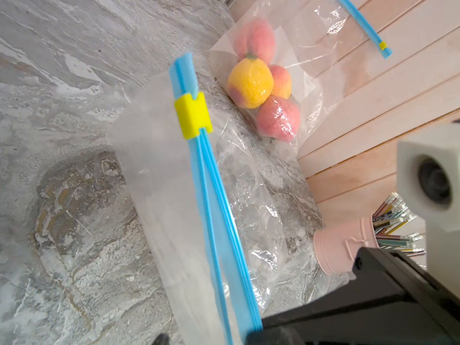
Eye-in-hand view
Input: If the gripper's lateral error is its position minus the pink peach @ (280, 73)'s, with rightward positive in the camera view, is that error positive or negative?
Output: Negative
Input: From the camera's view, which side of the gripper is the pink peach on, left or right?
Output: Right
